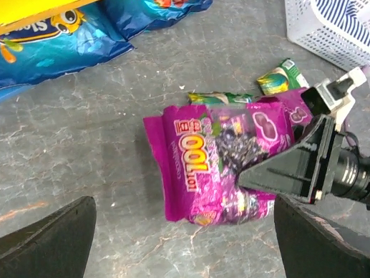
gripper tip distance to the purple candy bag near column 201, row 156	0.186 m
